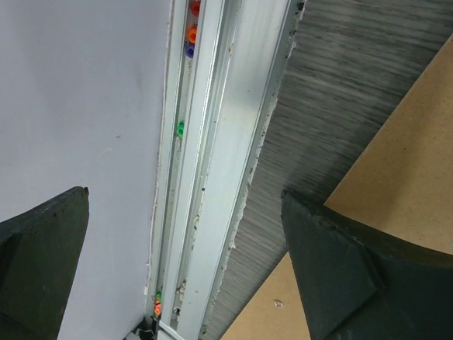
### How should I move, left or right, to get my gripper in line with the brown backing board at <429, 186>? Answer in a sentence.
The lateral correction needed for the brown backing board at <429, 186> is to the right.

